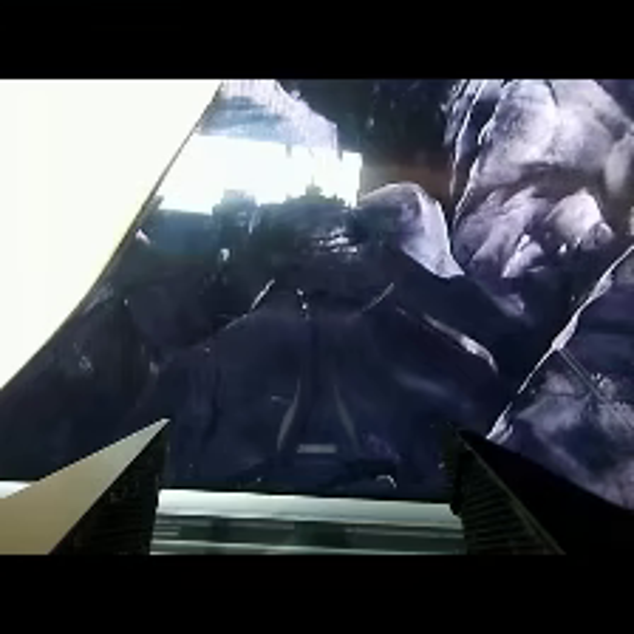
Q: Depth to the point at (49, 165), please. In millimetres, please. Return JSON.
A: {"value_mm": 272}
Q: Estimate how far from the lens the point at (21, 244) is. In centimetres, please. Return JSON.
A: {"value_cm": 28.4}
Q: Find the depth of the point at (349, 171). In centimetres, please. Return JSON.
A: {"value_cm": 27.0}
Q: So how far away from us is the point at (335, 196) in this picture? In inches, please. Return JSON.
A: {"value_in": 10.8}
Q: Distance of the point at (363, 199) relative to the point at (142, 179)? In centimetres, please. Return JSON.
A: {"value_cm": 8.9}
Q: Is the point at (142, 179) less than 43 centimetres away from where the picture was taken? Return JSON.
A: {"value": true}
